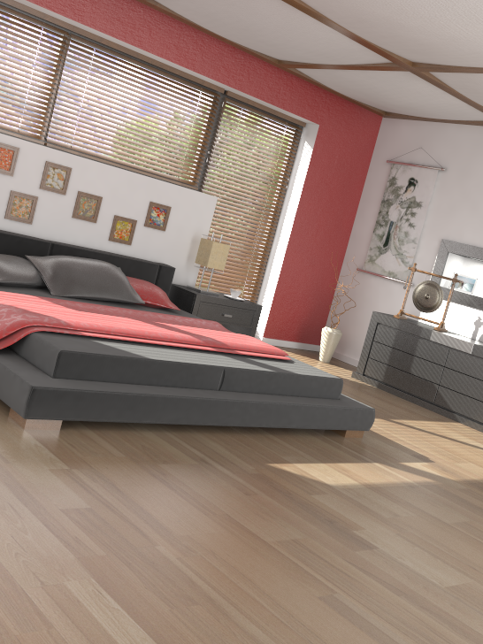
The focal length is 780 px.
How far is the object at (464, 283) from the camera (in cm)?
694.4
